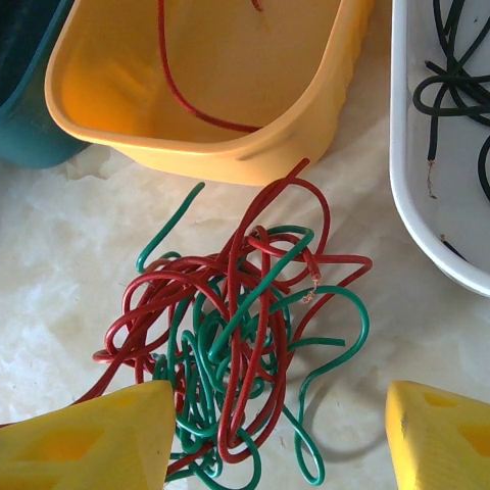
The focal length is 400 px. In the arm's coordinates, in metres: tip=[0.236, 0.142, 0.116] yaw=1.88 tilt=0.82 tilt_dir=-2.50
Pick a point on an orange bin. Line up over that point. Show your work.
Orange bin: pixel (257, 92)
Going straight down, the gripper lands at: (351, 390)
Error right in the image ≈ -0.047 m
Error up in the image ≈ 0.174 m
Image right, in the arm's axes = (cos(yaw), sin(yaw)) = (cos(1.88), sin(1.88)) = (-0.304, 0.953)
Image up, in the arm's axes = (-sin(yaw), cos(yaw)) = (-0.953, -0.304)
Move = error right · image right + error up · image up = -0.047 · (-0.304, 0.953) + 0.174 · (-0.953, -0.304) = (-0.152, -0.098) m
Target = tip + move = (0.236, 0.142) + (-0.152, -0.098) = (0.084, 0.044) m
Distance to move = √((-0.152)² + (-0.098)²) = 0.181 m
Lined up already (within 0.02 m)? 0.181 ≥ 0.02, so no
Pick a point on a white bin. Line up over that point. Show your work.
White bin: pixel (412, 204)
Going straight down, the gripper lands at: (351, 390)
Error right in the image ≈ 0.034 m
Error up in the image ≈ 0.061 m
Image right, in the arm's axes = (cos(yaw), sin(yaw)) = (cos(1.88), sin(1.88)) = (-0.304, 0.953)
Image up, in the arm's axes = (-sin(yaw), cos(yaw)) = (-0.953, -0.304)
Move = error right · image right + error up · image up = 0.034 · (-0.304, 0.953) + 0.061 · (-0.953, -0.304) = (-0.068, 0.014) m
Target = tip + move = (0.236, 0.142) + (-0.068, 0.014) = (0.168, 0.156) m
Distance to move = √((-0.068)² + 0.014²) = 0.069 m
Lined up already (within 0.02 m)? 0.069 ≥ 0.02, so no
